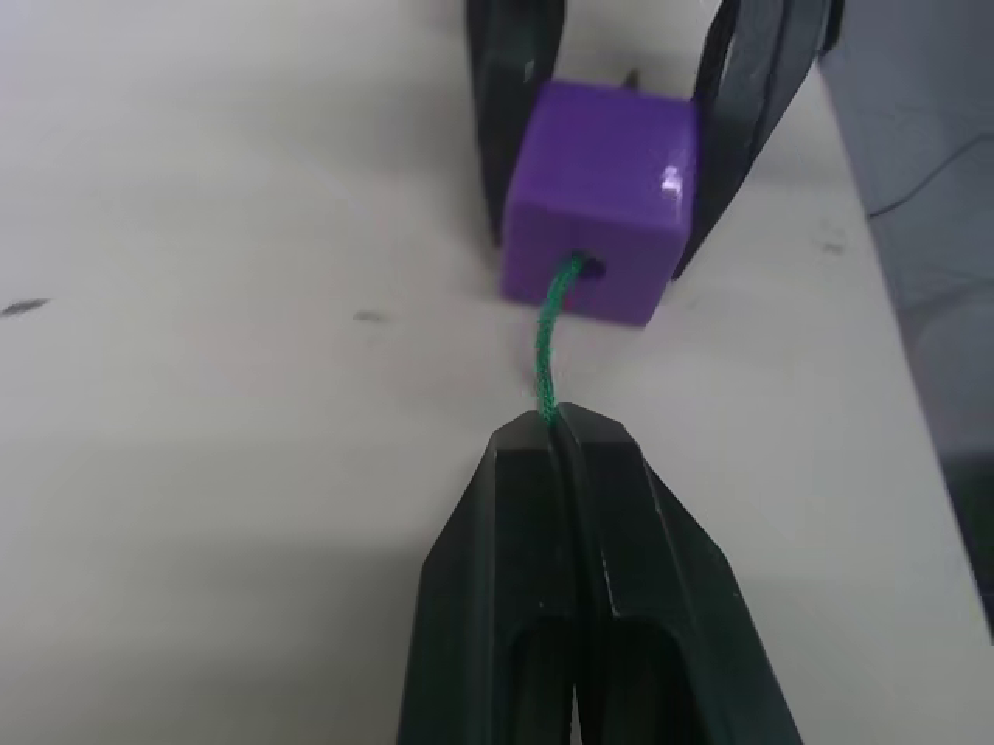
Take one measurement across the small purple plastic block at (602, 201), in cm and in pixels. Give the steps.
Real size: about 2.9 cm
Opposite edges: (512, 182), (690, 220)
Size in the image = sqrt((690 - 512)^2 + (220 - 182)^2) = 182 px
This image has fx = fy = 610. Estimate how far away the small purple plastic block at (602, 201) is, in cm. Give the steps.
Depth = focal length * real size / size in the image = 610 * 2.9 / 182 = 9.7 cm
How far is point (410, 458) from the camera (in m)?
0.102
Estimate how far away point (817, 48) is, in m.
0.100
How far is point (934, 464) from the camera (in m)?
0.109
